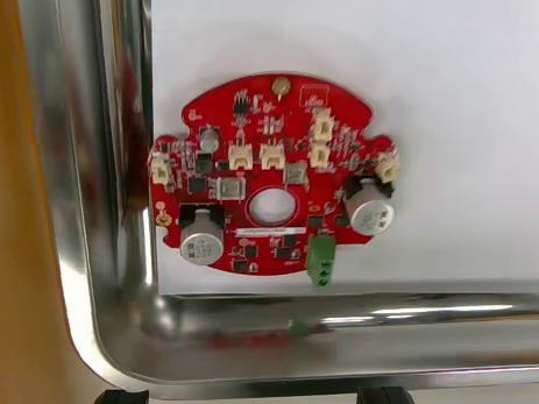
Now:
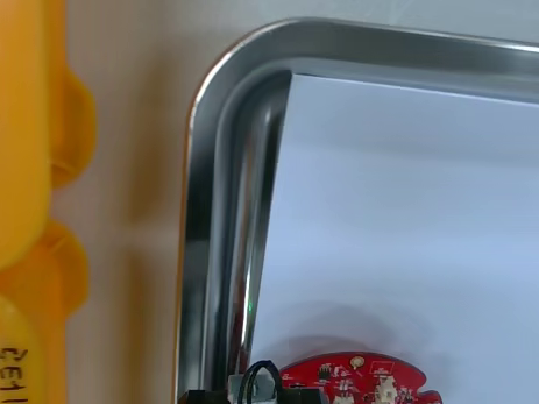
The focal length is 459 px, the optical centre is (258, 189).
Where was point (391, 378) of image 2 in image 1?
[328, 111]
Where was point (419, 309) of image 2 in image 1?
[362, 30]
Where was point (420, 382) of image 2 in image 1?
[366, 119]
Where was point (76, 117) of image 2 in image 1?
out of view
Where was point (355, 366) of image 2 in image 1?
[279, 94]
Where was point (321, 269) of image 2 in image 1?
out of view
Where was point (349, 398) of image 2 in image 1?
[278, 147]
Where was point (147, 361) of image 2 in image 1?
[25, 123]
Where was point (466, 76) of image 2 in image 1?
out of view
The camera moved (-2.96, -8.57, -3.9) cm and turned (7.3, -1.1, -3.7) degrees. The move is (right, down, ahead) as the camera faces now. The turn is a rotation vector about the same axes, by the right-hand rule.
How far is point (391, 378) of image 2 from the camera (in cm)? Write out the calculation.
In image 1: (328, 111)
Lens distortion: small
With the camera's turn undone = (328, 111) rotated by (-7.3, 1.1, 3.7) degrees = (339, 175)
Parallax in y = 175 - 378 = -203 px
Pixels from centre = 175 - 189 = -14 px
Depth = (focal length * move down - pixels from centre * move ahead) / parallax = (459 * (-8.57) - (-14) * (-3.9)) / (-203) = (-3933.63 - 54.6) / (-203) = -3988.23 / (-203) = 19.6 cm
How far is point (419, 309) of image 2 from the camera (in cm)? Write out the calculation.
In image 1: (362, 30)
Lens distortion: small
With the camera's turn undone = (362, 30) rotated by (-7.3, 1.1, 3.7) degrees = (376, 99)
Parallax in y = 99 - 309 = -210 px
Pixels from centre = 99 - 189 = -90 px
Depth = (focal length * move down - pixels from centre * move ahead) / parallax = (459 * (-8.57) - (-90) * (-3.9)) / (-210) = (-3933.63 - 351) / (-210) = -4284.63 / (-210) = 20.4 cm
